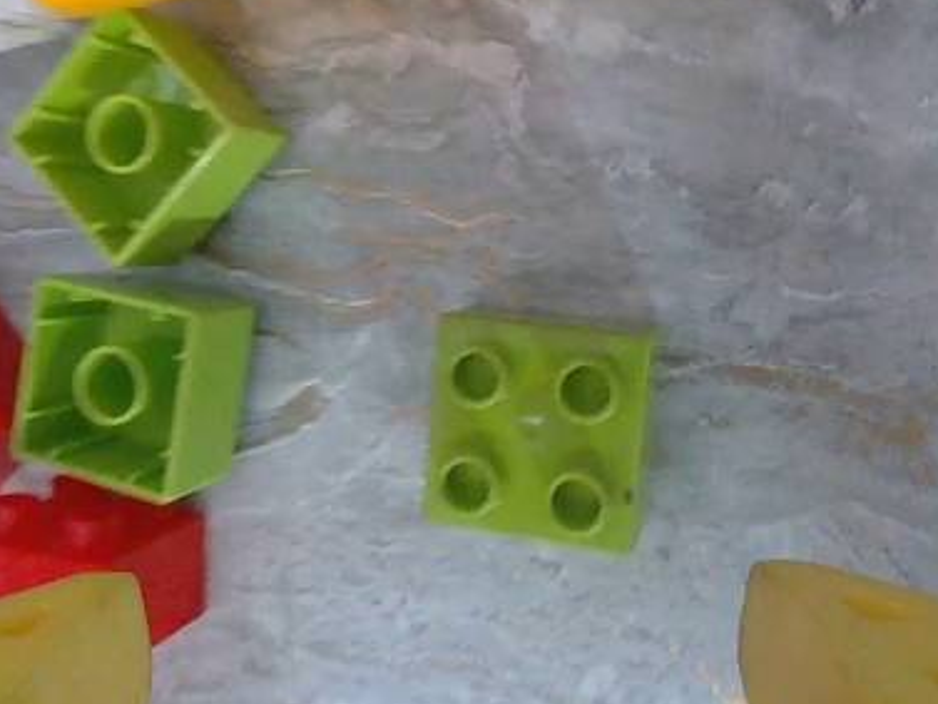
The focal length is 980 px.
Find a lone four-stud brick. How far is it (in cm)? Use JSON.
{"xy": [541, 431], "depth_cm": 13.9}
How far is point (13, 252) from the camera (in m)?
0.193
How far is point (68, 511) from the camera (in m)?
0.163
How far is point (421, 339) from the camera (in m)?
0.166
